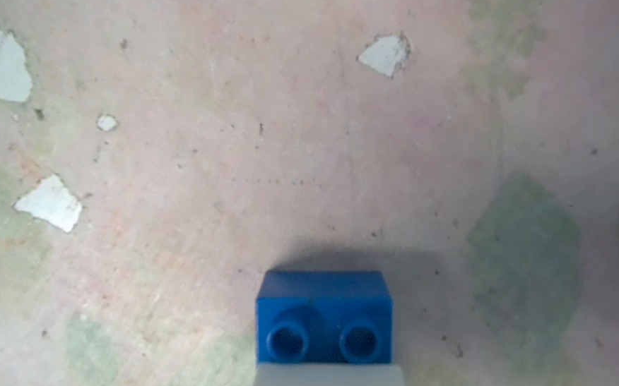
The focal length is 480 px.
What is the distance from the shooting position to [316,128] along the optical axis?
125mm

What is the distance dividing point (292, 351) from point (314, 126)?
52mm

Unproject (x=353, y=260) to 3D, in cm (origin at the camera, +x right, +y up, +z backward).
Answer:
(1.2, -1.7, -13.0)

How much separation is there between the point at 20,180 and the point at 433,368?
122 mm

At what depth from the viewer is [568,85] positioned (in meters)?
0.123

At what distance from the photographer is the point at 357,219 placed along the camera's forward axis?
0.422 feet

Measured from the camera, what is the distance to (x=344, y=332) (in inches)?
4.13

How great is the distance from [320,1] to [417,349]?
0.091 meters

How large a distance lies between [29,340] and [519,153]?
0.142 m

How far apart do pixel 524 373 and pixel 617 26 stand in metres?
0.090

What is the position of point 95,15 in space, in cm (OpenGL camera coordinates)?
(-5.5, 4.3, -12.2)

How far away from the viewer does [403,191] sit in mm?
127

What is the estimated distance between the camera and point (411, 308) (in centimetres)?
13.2

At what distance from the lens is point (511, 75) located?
0.123m

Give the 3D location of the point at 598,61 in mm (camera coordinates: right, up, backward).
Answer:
(75, 32, -122)

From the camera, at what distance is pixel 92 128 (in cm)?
12.6

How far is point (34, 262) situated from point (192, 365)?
50mm

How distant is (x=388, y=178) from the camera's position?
5.00 inches
